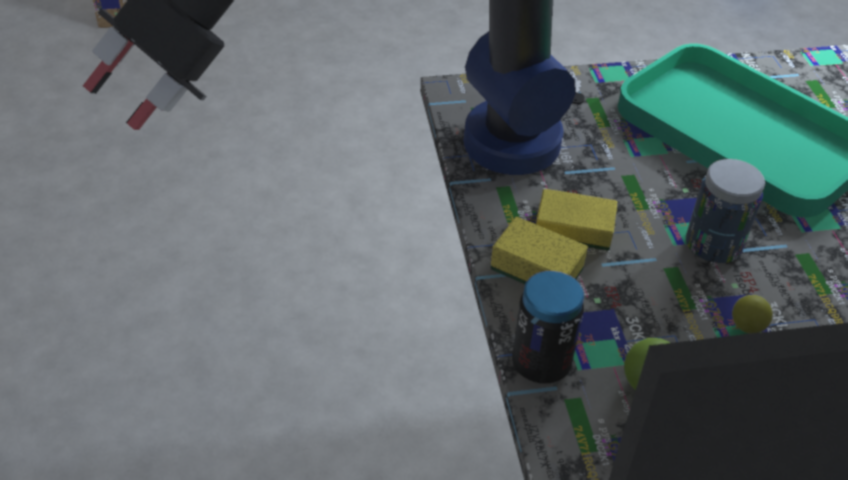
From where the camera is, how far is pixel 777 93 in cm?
139.1

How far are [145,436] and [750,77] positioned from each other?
1.189 m

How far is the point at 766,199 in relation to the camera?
49.29 inches

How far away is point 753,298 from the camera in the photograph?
1.083m

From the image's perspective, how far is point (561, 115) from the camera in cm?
124.7

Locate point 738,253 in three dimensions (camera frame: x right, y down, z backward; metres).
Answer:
(0.371, 0.016, -1.168)

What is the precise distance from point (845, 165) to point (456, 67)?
1.426m

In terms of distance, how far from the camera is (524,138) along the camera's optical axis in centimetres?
126.7

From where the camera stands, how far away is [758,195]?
3.634 feet

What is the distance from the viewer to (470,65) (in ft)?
4.101

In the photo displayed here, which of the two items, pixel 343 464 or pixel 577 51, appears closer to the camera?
pixel 343 464

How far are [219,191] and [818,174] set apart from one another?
1.364 m

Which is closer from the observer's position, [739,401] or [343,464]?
[739,401]

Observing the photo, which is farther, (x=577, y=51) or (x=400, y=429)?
(x=577, y=51)

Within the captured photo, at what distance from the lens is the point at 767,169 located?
1.297 m

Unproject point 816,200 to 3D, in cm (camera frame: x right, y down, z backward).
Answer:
(48.4, -4.9, -121.8)

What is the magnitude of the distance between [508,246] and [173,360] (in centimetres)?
98.8

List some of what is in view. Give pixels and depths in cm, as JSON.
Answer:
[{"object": "ball", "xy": [752, 314], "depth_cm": 107.3}]
